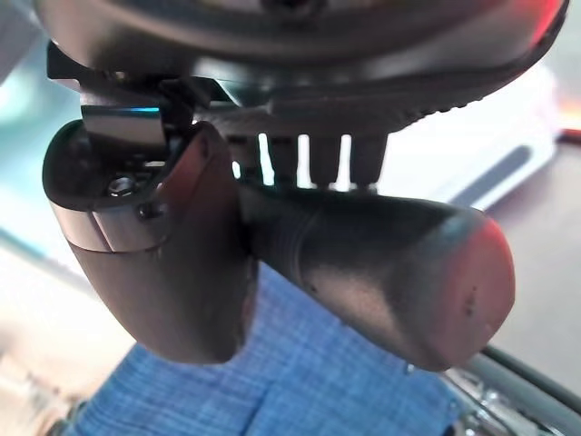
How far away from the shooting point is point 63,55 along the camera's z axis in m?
0.05

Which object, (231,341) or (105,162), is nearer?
(105,162)

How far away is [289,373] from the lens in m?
0.21

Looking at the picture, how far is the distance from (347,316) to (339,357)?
19.6cm

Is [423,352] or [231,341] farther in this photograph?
[231,341]

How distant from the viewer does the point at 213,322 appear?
7.9 cm

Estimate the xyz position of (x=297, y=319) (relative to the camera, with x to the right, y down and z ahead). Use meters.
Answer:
(0.006, 0.074, 0.217)

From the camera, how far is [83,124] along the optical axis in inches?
2.50

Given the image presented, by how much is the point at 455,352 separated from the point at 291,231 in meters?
0.05

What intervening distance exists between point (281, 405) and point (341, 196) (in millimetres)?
190

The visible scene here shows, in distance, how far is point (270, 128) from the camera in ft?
0.25

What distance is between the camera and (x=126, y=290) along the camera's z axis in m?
0.07

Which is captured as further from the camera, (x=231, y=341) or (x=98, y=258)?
(x=231, y=341)

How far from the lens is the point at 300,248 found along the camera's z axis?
2.90 inches

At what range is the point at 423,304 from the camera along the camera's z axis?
0.06 metres

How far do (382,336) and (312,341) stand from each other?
17.6cm

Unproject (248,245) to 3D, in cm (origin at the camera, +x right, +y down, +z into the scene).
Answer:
(-1.3, 0.6, 8.7)

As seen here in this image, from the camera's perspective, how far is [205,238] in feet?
0.23

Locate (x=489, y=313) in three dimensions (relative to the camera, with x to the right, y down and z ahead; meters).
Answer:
(0.046, 0.020, 0.064)

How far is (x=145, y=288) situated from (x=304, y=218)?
0.04 metres

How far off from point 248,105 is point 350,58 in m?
0.02
